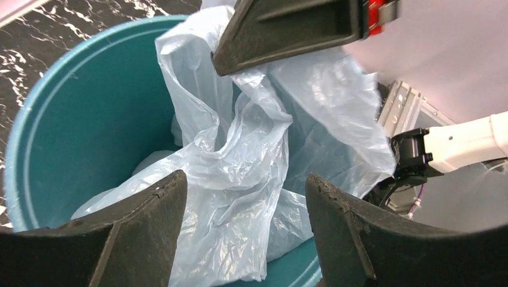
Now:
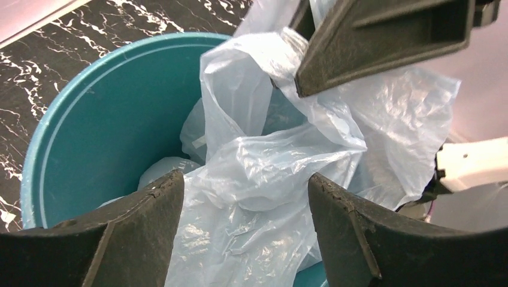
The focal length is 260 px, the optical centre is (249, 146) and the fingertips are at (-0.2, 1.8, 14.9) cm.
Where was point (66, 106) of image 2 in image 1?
[48, 91]
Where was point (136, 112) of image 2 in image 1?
[123, 99]
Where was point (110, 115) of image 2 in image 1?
[96, 101]
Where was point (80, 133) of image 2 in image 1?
[65, 119]
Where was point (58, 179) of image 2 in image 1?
[45, 167]
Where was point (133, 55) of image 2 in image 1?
[117, 39]
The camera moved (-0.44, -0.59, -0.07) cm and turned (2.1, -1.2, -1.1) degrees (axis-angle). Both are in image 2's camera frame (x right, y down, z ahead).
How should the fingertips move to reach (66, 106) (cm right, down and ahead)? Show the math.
Same point in image 1: (48, 91)
Lens distortion: small
With the camera's turn undone = (48, 91) rotated by (-2.1, 1.2, 1.1) degrees = (59, 98)
Shift in y = 98 − 106 = -8 px, too small to triangulate
Depth by eye ≈ 18.1 cm
Right of the camera ≈ -13.0 cm
Down from the camera ≈ -2.8 cm
From the fingertips = (right, down, depth) − fingertips = (-13.0, -2.8, 18.1) − (-0.2, 1.8, 14.9) = (-12.8, -4.6, 3.2) cm
Between the fingers? no
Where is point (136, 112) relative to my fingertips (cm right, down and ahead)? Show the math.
Same point in image 1: (123, 99)
Lens distortion: small
With the camera's turn undone = (123, 99) rotated by (-2.1, 1.2, 1.1) degrees = (131, 107)
Shift in x = 131 − 136 = -5 px, too small to triangulate
Depth by eye ≈ 26.2 cm
Right of the camera = (x − centre x) × depth ÷ focal length = (136 − 249) × 26.2 ÷ 260 = -11.4 cm
Down from the camera = (y − centre y) × depth ÷ focal length = (112 − 146) × 26.2 ÷ 260 = -3.4 cm
From the fingertips = (right, down, depth) − fingertips = (-11.4, -3.4, 26.2) − (-0.2, 1.8, 14.9) = (-11.2, -5.2, 11.3) cm
Between the fingers? no
